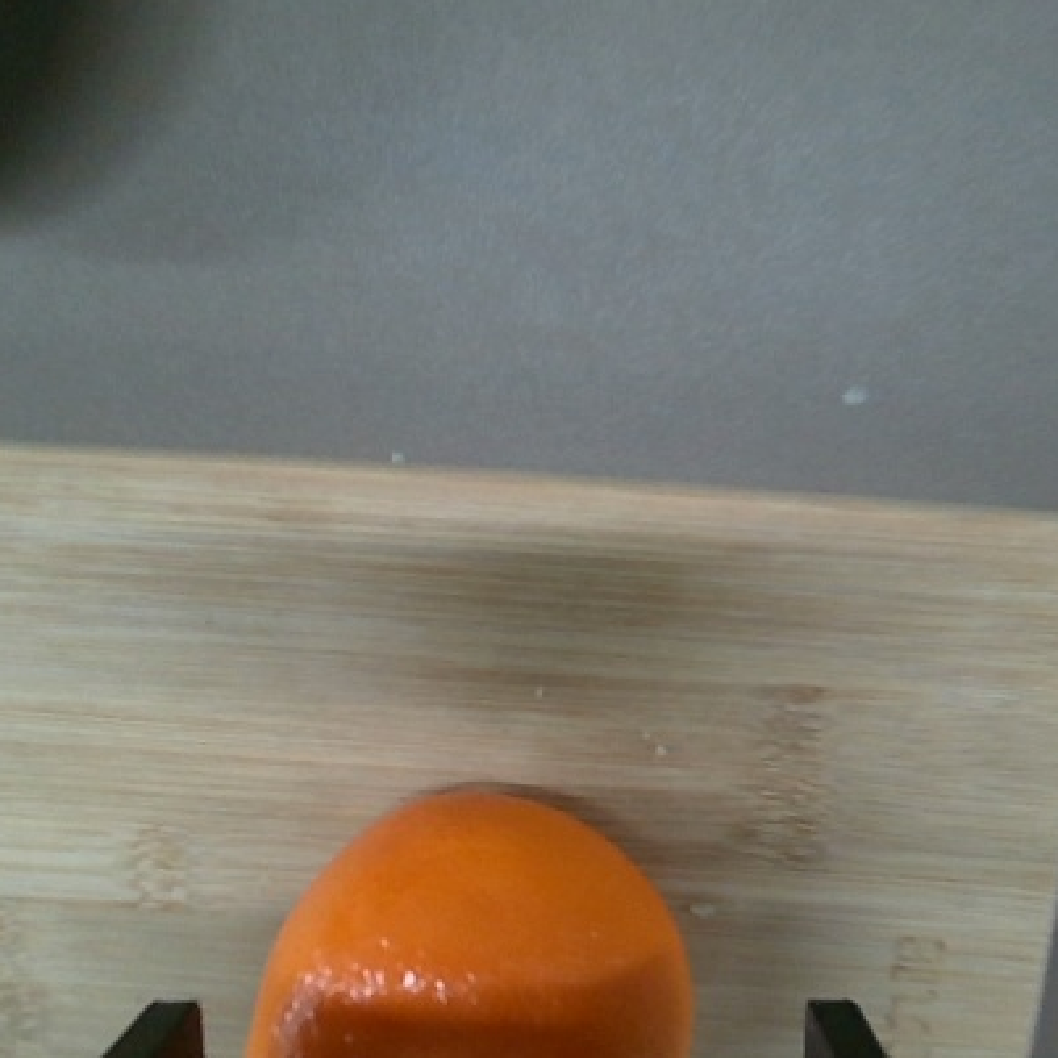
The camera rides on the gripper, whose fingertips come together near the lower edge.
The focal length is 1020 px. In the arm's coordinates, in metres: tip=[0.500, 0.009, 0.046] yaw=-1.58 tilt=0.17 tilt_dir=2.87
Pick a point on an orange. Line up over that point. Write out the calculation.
Orange: at (472, 1035)
Going straight down, the gripper lands at: (507, 1023)
Error right in the image ~ -0.003 m
Error up in the image ~ 0.008 m
Image right, in the arm's axes = (cos(yaw), sin(yaw)) = (cos(-1.58), sin(-1.58)) = (-0.009, -1.000)
Image up, in the arm's axes = (-sin(yaw), cos(yaw)) = (1.000, -0.009)
Move = error right * image right + error up * image up = -0.003 * (-0.009, -1.000) + 0.008 * (1.000, -0.009) = (0.008, 0.003) m
Target = tip + move = (0.500, 0.009) + (0.008, 0.003) = (0.508, 0.012) m
Length of the move = sqrt(0.008**2 + 0.003**2) = 0.009 m
Lined up to begin with (within 0.02 m)? 0.009 < 0.02, so yes
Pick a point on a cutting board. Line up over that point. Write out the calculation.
Cutting board: at (175, 672)
Going straight down, the gripper lands at: (507, 1023)
Error right in the image ~ -0.066 m
Error up in the image ~ 0.048 m
Image right, in the arm's axes = (cos(yaw), sin(yaw)) = (cos(-1.58), sin(-1.58)) = (-0.009, -1.000)
Image up, in the arm's axes = (-sin(yaw), cos(yaw)) = (1.000, -0.009)
Move = error right * image right + error up * image up = -0.066 * (-0.009, -1.000) + 0.048 * (1.000, -0.009) = (0.049, 0.066) m
Target = tip + move = (0.500, 0.009) + (0.049, 0.066) = (0.549, 0.075) m
Length of the move = sqrt(0.049**2 + 0.066**2) = 0.082 m
Lined up to begin with (within 0.02 m)? 0.082 >= 0.02, so no
